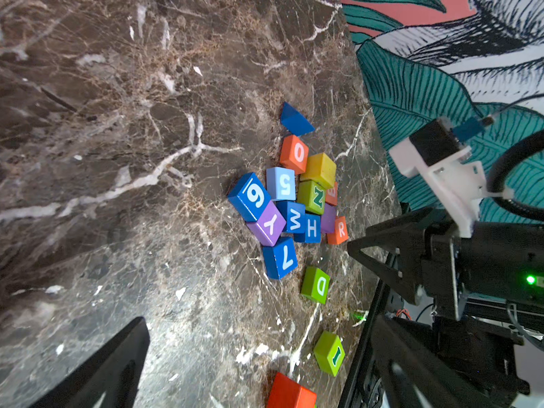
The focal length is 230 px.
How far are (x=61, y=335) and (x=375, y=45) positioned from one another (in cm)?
57.7

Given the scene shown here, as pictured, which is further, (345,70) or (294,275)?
(345,70)

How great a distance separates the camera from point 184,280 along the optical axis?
16.3cm

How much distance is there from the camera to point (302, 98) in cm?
28.9

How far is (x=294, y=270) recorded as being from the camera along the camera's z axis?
252mm

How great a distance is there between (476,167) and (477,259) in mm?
66

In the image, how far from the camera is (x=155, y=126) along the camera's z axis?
155 millimetres

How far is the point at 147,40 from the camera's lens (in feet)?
0.51

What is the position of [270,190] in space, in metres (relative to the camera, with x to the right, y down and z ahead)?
(-0.002, -0.013, 0.221)

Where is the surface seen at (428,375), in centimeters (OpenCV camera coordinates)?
(4.6, 4.7, 7.1)

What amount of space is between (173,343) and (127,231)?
0.256ft

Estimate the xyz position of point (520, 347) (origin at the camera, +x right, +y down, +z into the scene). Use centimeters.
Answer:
(26.8, 14.6, 26.8)

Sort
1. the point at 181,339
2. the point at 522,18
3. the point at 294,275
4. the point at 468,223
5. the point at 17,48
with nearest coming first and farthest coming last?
the point at 17,48 < the point at 181,339 < the point at 468,223 < the point at 294,275 < the point at 522,18

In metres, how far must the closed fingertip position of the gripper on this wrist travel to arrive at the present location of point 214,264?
0.09

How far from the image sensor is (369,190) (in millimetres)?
416

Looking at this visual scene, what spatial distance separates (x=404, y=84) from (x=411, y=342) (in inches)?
20.04

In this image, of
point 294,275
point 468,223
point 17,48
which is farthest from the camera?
point 294,275

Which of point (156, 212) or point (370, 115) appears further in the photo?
point (370, 115)

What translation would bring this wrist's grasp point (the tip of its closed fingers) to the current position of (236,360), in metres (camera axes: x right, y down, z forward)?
(-0.024, 0.073, 0.094)

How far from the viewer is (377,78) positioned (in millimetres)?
479

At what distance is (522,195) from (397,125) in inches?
9.72

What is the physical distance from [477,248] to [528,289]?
0.03 meters

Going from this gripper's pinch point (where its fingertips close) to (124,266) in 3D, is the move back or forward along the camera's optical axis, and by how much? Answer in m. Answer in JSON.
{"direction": "forward", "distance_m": 0.040}

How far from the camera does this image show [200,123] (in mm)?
181

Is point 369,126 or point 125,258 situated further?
point 369,126

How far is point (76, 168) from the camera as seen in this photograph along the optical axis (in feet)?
0.40

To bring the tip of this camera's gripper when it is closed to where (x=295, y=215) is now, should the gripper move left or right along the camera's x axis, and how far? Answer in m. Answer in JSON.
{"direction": "right", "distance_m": 0.029}
